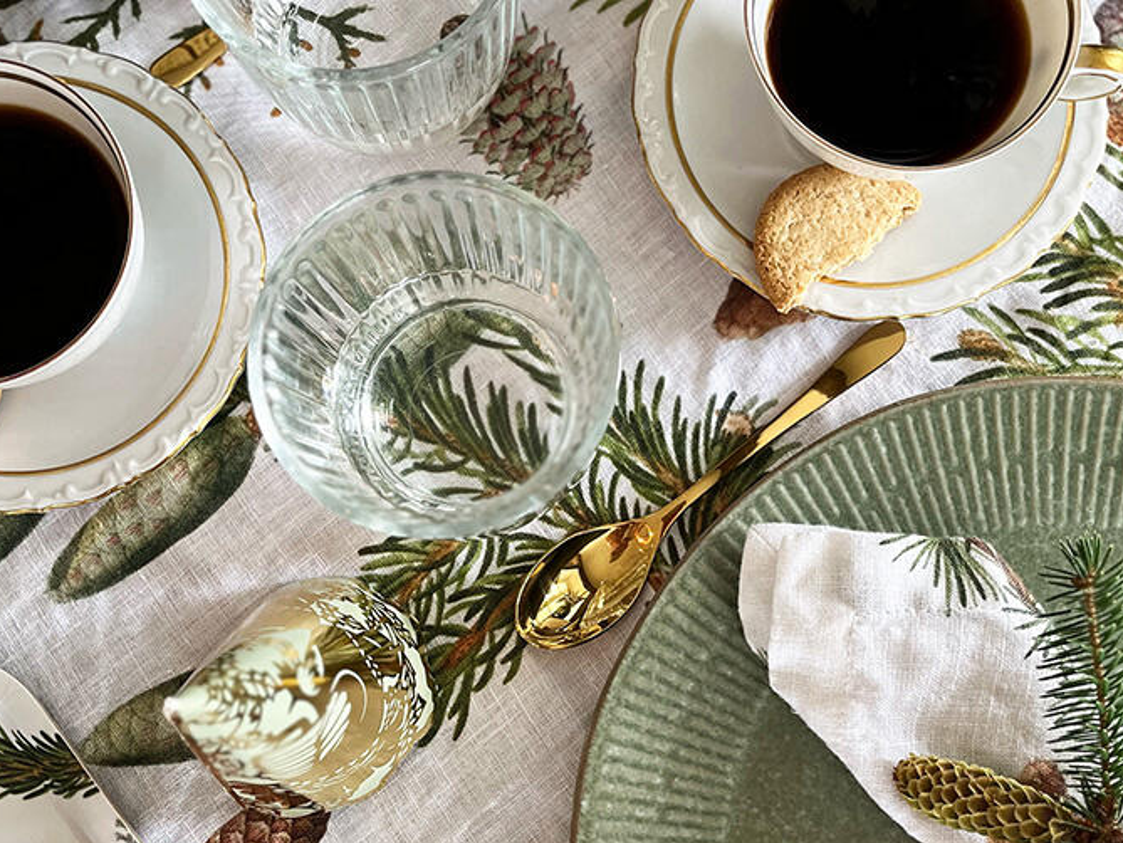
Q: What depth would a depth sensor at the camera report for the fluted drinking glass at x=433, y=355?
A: Roughly 46.1 cm
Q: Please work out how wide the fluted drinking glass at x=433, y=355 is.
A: Roughly 9.1 cm
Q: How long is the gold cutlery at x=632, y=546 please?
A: Roughly 12.2 cm
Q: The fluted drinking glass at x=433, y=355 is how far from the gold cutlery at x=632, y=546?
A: Roughly 7.0 cm
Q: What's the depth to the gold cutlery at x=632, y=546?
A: Roughly 45.4 cm
